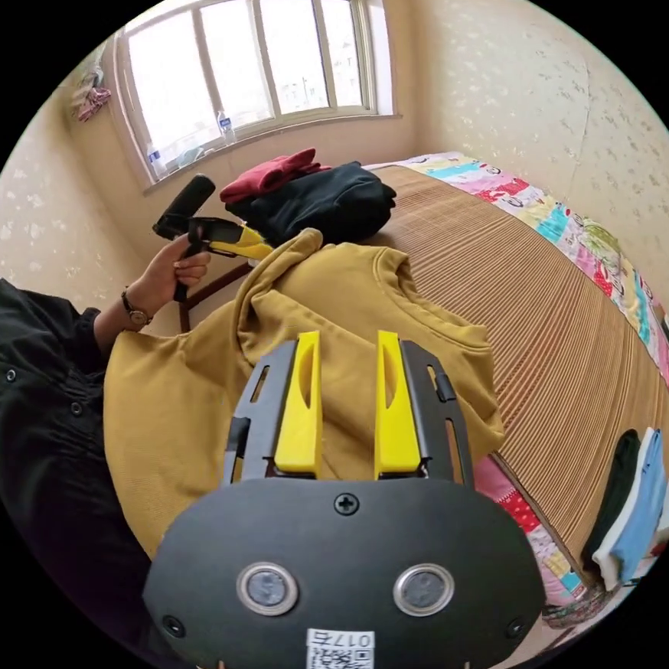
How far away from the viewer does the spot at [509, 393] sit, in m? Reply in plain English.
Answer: Relative to the camera, the spot at [509, 393] sits at a depth of 0.329m.
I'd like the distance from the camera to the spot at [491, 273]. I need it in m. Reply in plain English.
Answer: Along the camera's viewing axis, the spot at [491, 273] is 0.497m out.
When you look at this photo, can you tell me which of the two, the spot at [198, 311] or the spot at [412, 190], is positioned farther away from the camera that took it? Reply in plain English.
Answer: Between the spot at [198, 311] and the spot at [412, 190], the greater distance from the camera belongs to the spot at [198, 311].
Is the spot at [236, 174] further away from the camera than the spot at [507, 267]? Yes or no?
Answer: Yes
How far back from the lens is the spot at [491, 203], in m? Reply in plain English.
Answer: Relative to the camera, the spot at [491, 203] sits at a depth of 0.731m.
